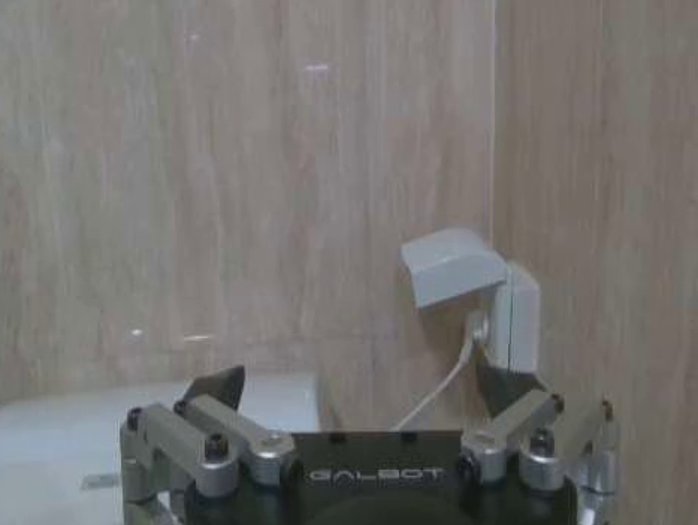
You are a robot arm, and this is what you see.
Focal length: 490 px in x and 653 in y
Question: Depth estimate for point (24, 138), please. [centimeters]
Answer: 64.0 centimeters

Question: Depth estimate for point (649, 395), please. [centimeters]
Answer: 40.7 centimeters

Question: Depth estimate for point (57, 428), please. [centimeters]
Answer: 56.3 centimeters

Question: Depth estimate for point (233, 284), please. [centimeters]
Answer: 70.0 centimeters

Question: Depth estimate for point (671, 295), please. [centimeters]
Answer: 37.8 centimeters

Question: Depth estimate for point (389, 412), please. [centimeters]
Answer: 74.9 centimeters

